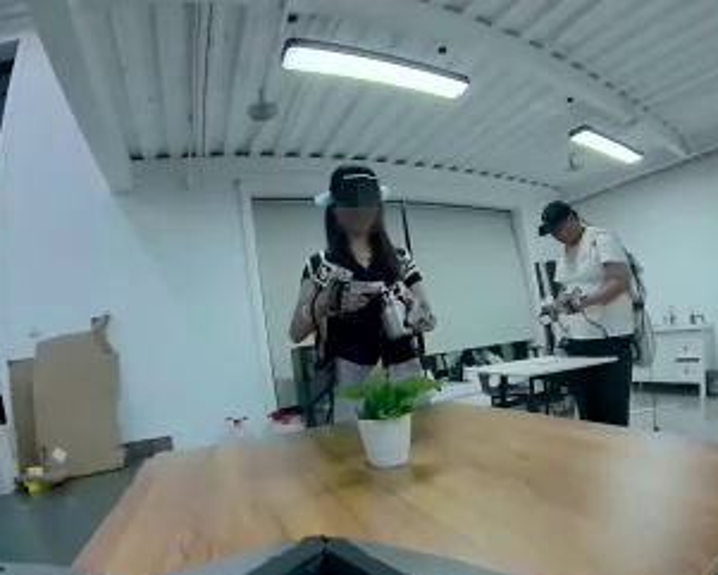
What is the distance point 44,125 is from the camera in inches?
110.93

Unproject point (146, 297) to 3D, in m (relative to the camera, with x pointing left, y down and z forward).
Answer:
(1.934, 0.023, 3.003)

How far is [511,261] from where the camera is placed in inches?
187.68

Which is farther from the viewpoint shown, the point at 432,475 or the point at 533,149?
the point at 533,149

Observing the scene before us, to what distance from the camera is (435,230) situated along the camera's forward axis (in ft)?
14.444

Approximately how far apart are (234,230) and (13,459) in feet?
9.524

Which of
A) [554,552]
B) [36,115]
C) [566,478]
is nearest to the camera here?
[554,552]

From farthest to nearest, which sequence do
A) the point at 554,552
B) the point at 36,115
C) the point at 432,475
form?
the point at 36,115 → the point at 432,475 → the point at 554,552

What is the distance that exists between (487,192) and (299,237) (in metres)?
2.532

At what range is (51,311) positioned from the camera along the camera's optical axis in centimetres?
263.0

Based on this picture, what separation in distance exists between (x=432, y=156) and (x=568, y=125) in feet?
4.748

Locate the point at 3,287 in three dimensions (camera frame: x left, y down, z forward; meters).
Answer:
(3.227, -0.182, 2.468)

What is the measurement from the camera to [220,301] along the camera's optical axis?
3248mm

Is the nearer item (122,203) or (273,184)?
(122,203)

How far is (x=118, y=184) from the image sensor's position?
298.2 cm

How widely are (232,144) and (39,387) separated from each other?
9.343ft

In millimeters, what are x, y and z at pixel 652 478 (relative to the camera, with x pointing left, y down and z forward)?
(-445, 254, 408)

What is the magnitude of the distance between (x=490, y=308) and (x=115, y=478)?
4.418m

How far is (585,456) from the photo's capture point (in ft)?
1.784

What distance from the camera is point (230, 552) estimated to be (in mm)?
348

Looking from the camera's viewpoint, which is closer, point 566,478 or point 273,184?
point 566,478

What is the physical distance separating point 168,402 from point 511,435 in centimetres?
304.5

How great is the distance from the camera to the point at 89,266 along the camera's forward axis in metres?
2.854
